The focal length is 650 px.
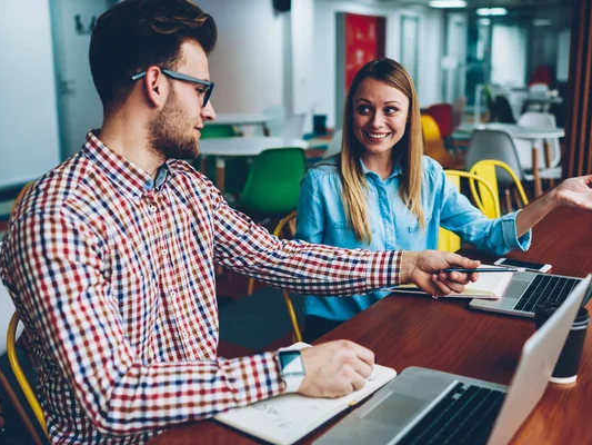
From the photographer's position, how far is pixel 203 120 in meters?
1.28

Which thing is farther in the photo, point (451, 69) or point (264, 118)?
point (451, 69)

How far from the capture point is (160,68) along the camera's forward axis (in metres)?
1.16

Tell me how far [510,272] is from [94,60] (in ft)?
3.38

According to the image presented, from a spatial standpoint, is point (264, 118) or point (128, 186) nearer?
point (128, 186)

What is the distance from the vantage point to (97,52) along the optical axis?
1166mm

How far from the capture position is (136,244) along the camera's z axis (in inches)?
44.7

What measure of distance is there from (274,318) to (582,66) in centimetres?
215

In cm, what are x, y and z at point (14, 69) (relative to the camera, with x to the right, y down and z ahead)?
(-300, -163, 690)

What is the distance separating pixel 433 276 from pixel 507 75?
1812 cm

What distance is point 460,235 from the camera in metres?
2.02

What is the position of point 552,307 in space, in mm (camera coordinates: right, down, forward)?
(428, 142, 1080)

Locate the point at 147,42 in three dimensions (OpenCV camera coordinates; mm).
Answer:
(-263, -317, 1145)

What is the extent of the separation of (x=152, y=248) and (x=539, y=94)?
10946mm

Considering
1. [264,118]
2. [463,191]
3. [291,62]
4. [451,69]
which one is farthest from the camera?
[451,69]

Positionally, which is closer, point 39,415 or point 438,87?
point 39,415

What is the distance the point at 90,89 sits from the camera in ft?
24.4

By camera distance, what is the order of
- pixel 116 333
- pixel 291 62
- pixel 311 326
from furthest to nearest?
pixel 291 62, pixel 311 326, pixel 116 333

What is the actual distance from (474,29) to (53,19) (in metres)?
13.2

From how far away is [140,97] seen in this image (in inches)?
46.1

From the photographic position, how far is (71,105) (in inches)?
295

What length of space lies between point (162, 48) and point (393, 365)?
693 mm

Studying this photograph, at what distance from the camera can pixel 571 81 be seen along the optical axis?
356cm
